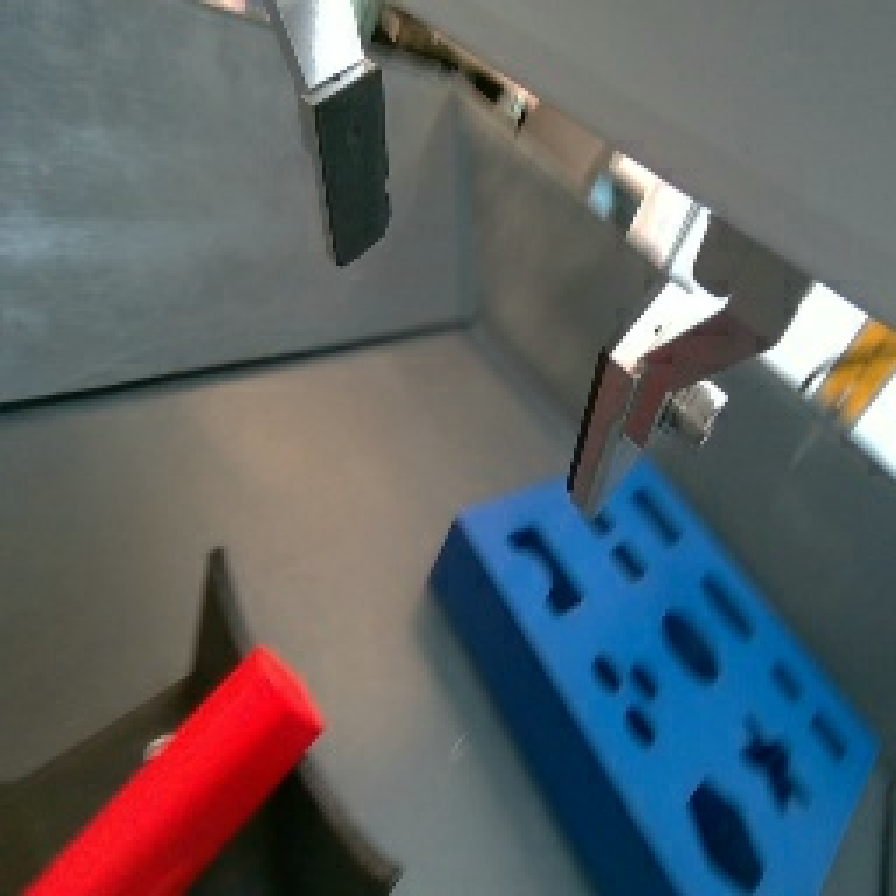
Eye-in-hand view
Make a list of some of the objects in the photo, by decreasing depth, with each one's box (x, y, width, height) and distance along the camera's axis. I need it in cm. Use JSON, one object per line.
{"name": "blue block with holes", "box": [430, 462, 445, 434], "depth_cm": 30.9}
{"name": "black plastic holder", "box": [0, 550, 399, 346], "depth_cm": 21.3}
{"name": "red cylinder", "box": [28, 648, 294, 248], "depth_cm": 16.0}

